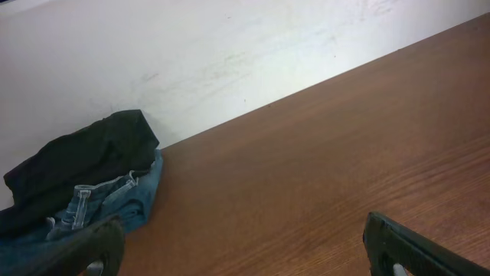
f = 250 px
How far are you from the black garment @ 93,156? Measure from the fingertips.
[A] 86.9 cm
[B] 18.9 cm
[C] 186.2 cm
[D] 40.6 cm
D
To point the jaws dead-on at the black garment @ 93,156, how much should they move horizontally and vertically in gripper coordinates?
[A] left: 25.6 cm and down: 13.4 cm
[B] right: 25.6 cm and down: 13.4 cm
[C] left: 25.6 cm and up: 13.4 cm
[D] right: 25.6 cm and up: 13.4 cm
A
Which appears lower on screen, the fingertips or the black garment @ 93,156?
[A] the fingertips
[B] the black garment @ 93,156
A
